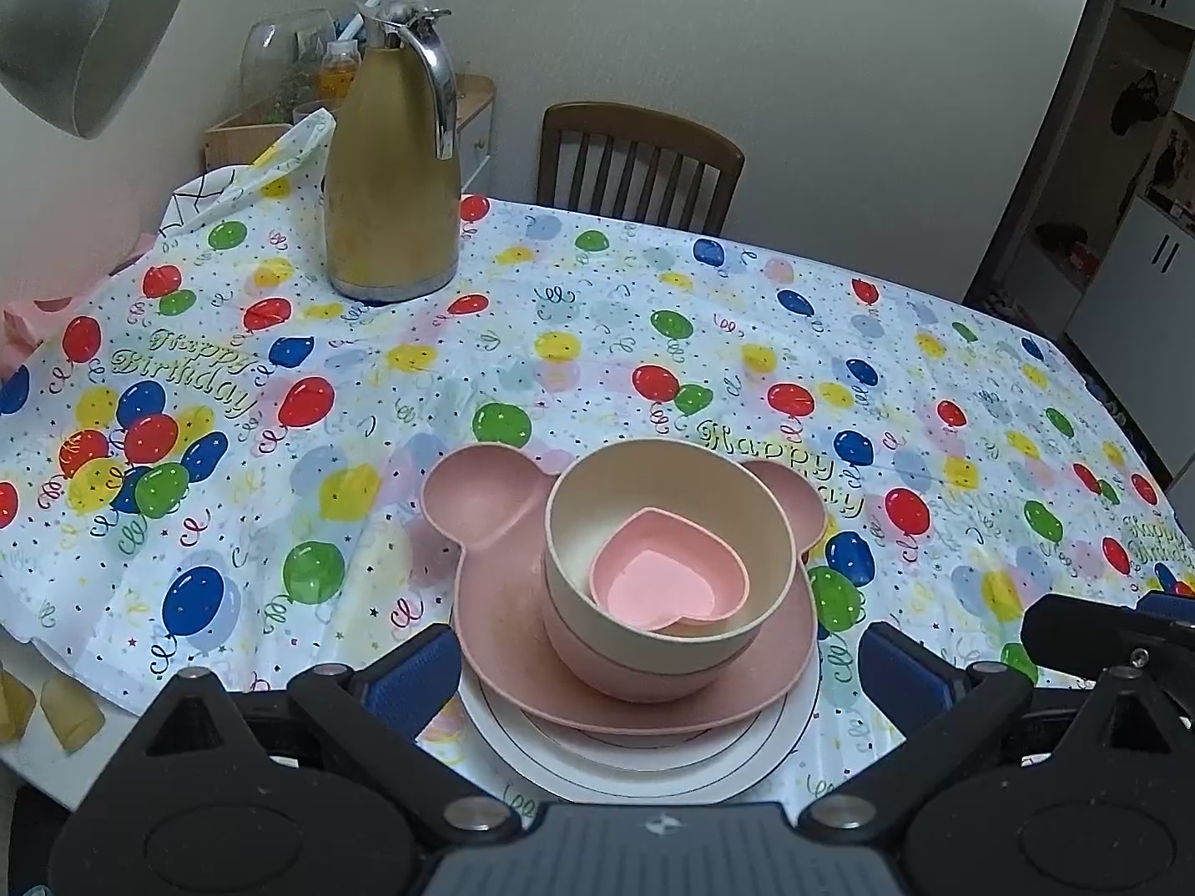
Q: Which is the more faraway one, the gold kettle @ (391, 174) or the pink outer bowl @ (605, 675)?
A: Looks like the gold kettle.
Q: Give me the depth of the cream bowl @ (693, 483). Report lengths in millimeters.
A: I'd say 317 mm.
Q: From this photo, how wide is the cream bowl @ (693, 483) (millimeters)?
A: roughly 114 mm
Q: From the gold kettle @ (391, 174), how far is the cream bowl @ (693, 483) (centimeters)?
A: Approximately 40.2 cm.
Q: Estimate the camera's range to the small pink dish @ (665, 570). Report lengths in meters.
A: 0.313 m from the camera.
